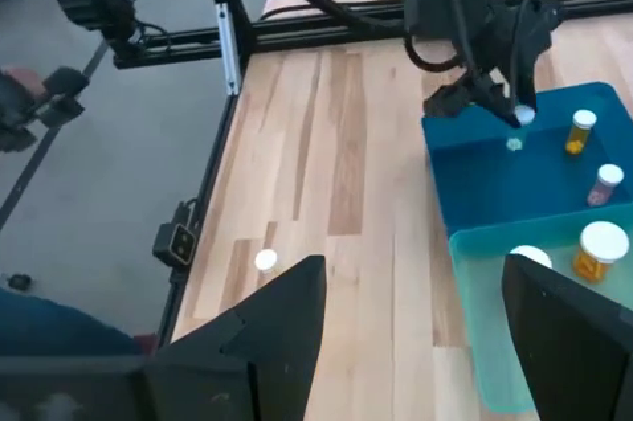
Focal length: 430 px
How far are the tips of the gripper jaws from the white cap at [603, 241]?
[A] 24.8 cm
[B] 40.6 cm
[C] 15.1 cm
[B]

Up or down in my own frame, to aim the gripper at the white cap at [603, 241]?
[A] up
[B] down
[B]

